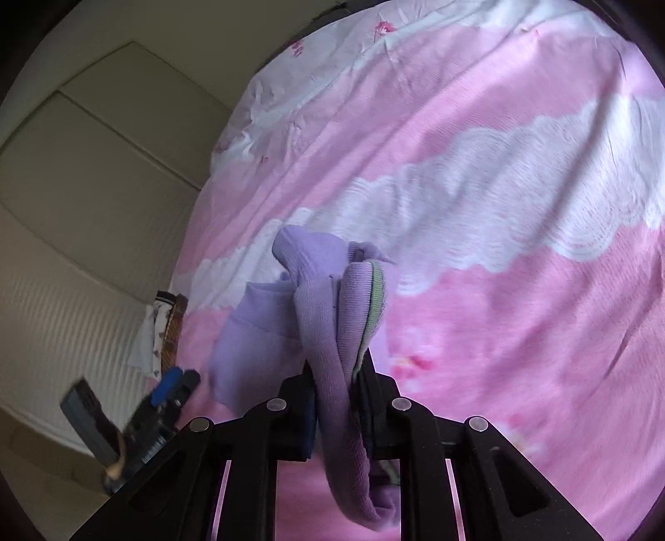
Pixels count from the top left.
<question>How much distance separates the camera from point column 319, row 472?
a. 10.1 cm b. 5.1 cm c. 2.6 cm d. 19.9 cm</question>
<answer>d</answer>
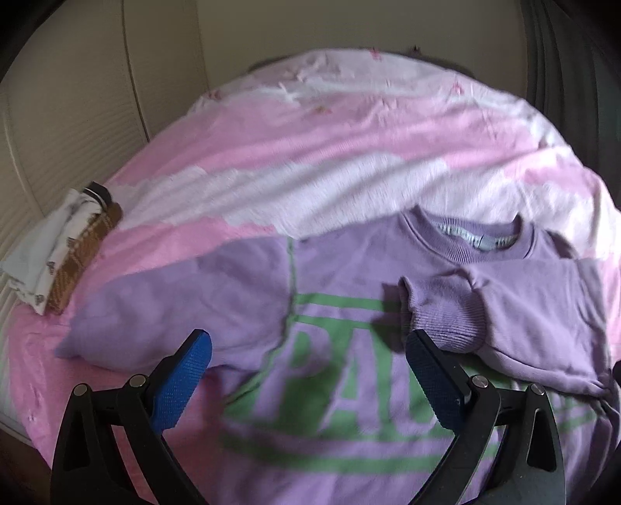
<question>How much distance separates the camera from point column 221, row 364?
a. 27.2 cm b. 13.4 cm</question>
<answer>b</answer>
